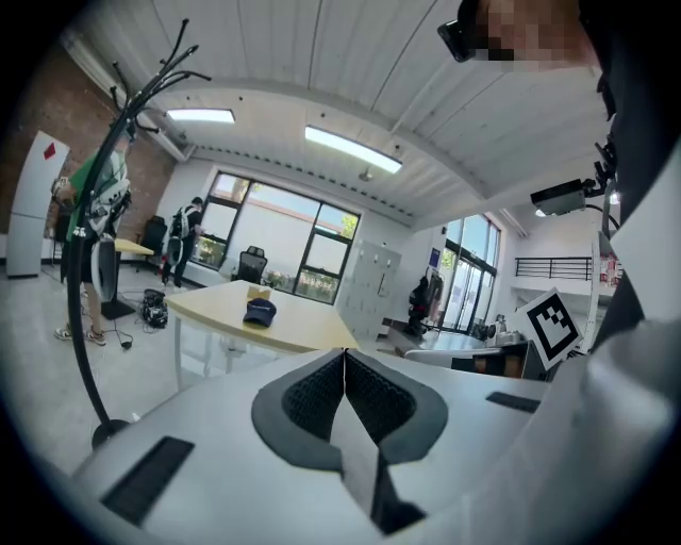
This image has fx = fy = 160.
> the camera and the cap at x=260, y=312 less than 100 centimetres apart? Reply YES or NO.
YES
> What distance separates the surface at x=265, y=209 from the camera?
321.0 centimetres
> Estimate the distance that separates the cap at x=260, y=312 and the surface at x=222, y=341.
133.6 centimetres
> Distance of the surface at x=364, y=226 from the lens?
345.4 centimetres
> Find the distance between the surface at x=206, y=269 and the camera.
277.2 centimetres
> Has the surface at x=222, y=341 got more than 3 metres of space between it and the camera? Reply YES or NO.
NO
